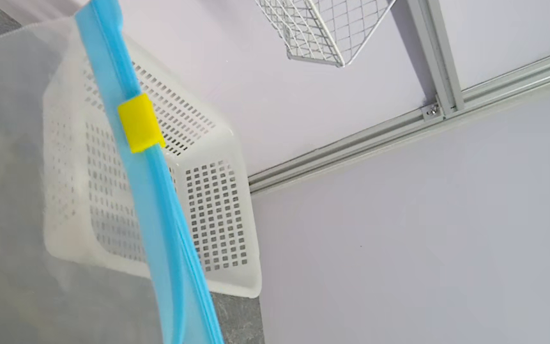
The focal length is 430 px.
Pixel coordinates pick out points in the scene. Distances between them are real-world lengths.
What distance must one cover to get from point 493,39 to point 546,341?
16.60 inches

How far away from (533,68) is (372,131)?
0.789 ft

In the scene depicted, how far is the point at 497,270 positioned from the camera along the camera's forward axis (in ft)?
2.631

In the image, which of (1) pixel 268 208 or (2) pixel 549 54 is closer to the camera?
(2) pixel 549 54

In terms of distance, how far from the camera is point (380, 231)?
0.887 metres

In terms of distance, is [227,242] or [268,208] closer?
[227,242]

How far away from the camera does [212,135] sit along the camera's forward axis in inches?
27.29

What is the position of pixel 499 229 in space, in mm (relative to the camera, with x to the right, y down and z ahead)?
(340, 95, 822)

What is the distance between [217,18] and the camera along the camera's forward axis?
2.028ft

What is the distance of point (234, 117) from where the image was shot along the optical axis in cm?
81.1

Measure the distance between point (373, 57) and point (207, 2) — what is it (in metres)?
0.288

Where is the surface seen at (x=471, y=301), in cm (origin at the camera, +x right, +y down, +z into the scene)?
(30.0, 20.1, 79.7)

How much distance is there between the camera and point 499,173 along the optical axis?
33.53 inches

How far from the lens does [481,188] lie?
85.2 cm

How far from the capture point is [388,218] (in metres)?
0.889

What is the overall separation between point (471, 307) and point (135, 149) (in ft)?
2.658
